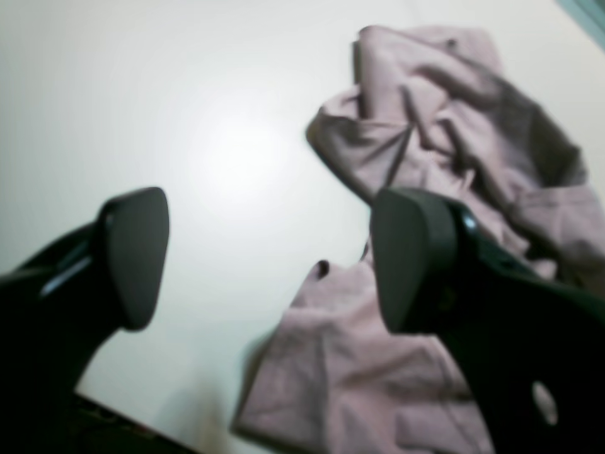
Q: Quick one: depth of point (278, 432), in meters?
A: about 0.194 m
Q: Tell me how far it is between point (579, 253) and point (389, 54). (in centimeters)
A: about 23.0 cm
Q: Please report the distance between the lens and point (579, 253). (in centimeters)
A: about 29.7 cm
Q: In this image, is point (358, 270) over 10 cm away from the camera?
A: yes
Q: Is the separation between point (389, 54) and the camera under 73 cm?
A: yes
